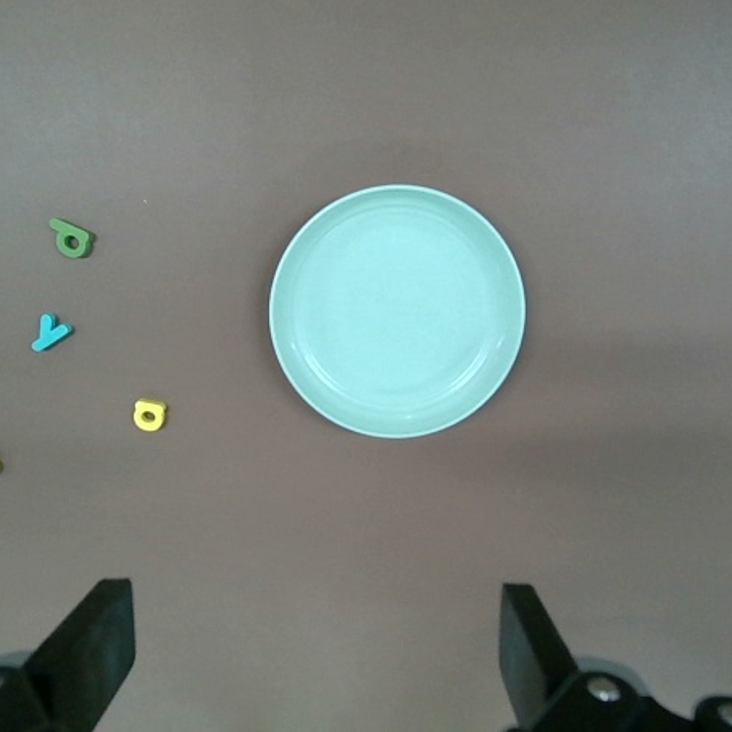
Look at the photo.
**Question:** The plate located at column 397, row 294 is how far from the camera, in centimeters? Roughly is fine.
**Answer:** 50 cm

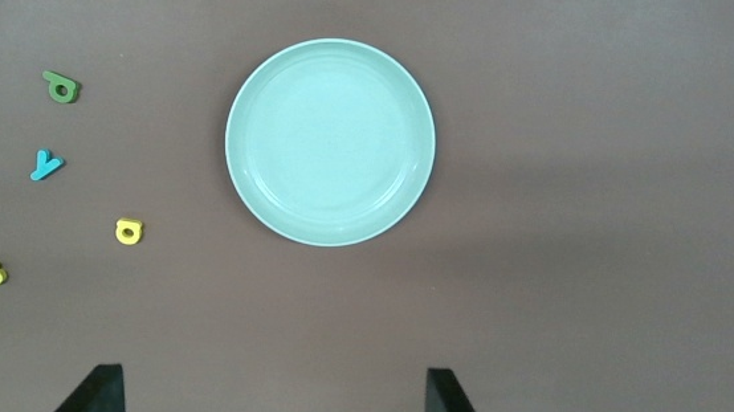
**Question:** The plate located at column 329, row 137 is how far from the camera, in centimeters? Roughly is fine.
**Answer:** 50 cm

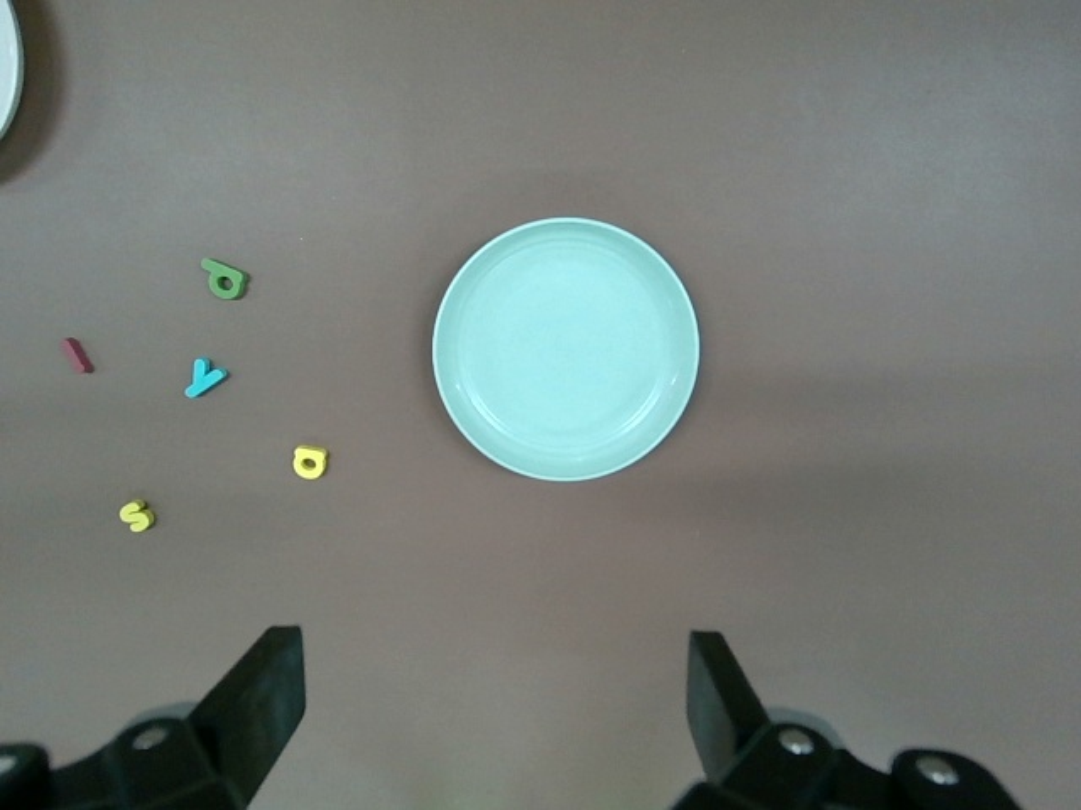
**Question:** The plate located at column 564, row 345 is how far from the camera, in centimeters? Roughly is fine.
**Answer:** 51 cm

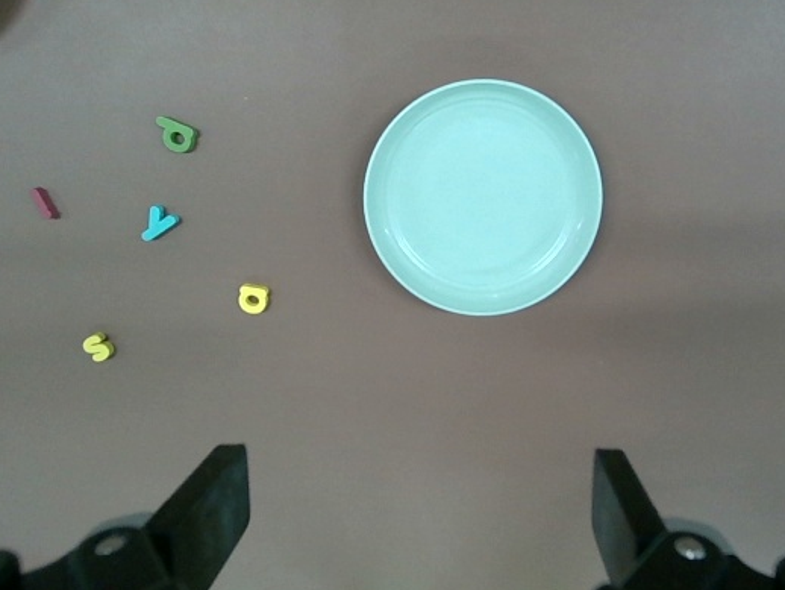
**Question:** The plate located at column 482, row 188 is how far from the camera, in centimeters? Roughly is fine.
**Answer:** 51 cm

